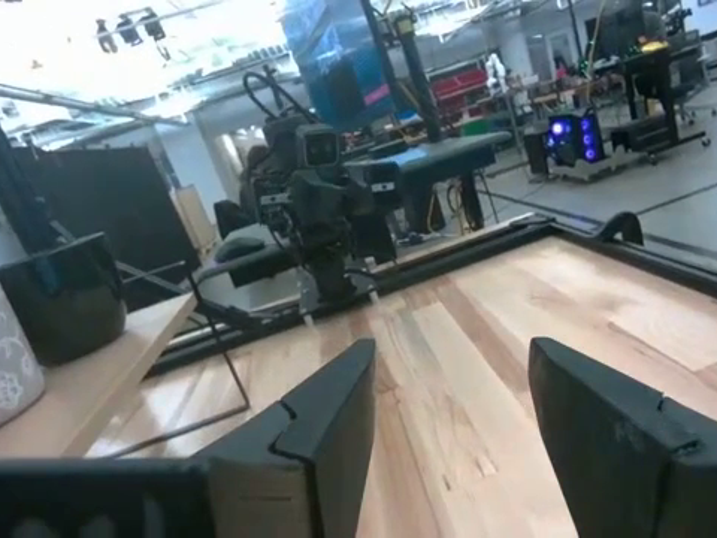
**What distance is the spot at pixel (563, 156) from the camera at? Give it in m. Answer in JSON.**
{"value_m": 4.44}

**What distance is the spot at pixel (680, 235) from the camera at? Give it in m. Answer in JSON.**
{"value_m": 2.58}

**What distance is the spot at pixel (121, 109) from the camera at? Give it in m. Answer in JSON.**
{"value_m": 4.55}

**What distance is the spot at pixel (286, 166) from the camera at? Give it in m. Answer in JSON.**
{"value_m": 0.65}

**What distance is the spot at pixel (318, 91) from the camera at? Give it in m. Answer in JSON.**
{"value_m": 1.39}

